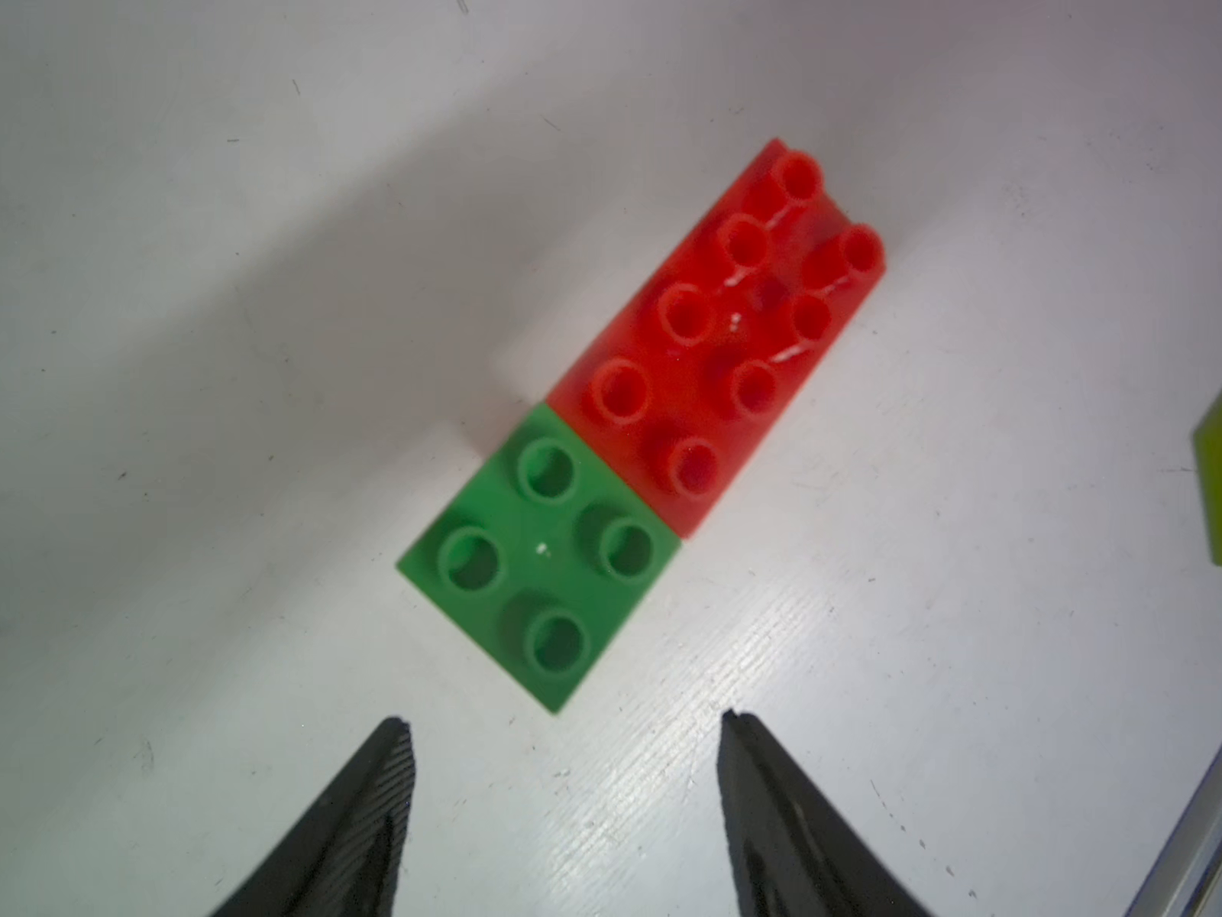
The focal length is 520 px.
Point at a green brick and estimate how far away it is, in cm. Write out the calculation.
Location: (538, 558)
Edge pixels: (473, 638), (620, 479)
Size in the image = √((620 − 473)² + (638 − 479)²) = 217 px
True size ≈ 3.1 cm
Depth = focal length × true size ÷ size in the image = 520 × 3.1 ÷ 217 = 7.4 cm
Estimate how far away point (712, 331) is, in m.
0.09
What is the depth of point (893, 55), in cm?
28.1
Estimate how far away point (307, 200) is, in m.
0.21
